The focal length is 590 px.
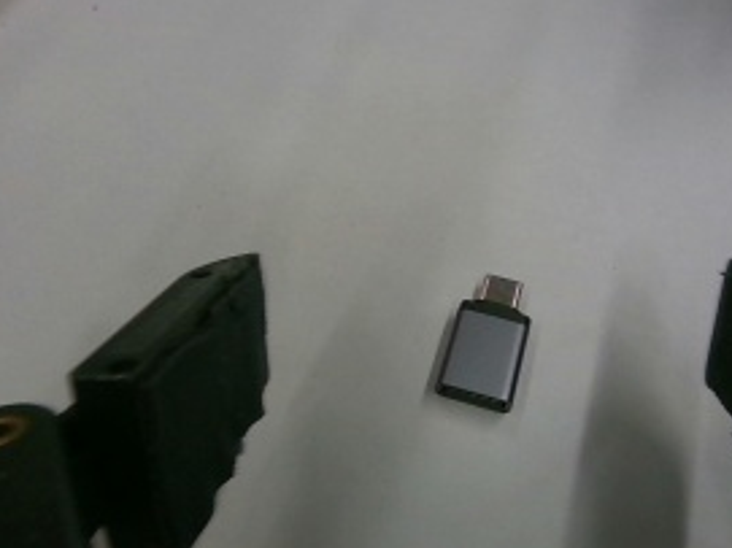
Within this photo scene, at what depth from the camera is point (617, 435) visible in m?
0.11

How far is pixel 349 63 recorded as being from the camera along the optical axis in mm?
160

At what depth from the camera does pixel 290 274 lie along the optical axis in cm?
12.9

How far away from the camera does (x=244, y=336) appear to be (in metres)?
0.09

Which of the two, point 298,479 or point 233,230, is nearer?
point 298,479

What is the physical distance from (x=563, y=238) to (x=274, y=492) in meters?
0.08

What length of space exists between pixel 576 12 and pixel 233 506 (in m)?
0.16

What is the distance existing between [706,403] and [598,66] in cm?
9.5

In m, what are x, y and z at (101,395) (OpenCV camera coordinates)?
(-0.027, 0.013, 0.065)

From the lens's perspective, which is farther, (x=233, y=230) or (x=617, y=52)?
(x=617, y=52)

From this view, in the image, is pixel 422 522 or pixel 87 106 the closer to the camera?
pixel 422 522

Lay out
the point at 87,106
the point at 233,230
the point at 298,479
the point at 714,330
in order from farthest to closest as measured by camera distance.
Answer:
the point at 87,106, the point at 233,230, the point at 298,479, the point at 714,330

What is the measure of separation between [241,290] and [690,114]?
0.414 feet

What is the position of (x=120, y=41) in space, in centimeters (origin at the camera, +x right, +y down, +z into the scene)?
(-6.6, -6.4, 16.8)

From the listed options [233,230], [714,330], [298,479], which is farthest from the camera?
[233,230]

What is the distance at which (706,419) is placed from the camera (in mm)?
107

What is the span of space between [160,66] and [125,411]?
0.406 ft

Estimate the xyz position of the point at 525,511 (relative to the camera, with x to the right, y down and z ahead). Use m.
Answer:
(0.028, 0.042, 0.102)

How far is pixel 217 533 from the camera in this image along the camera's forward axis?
0.342 ft

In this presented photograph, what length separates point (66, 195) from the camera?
14.2 centimetres

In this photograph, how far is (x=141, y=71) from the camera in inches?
6.37

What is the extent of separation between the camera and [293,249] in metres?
0.13

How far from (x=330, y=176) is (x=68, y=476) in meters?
0.09
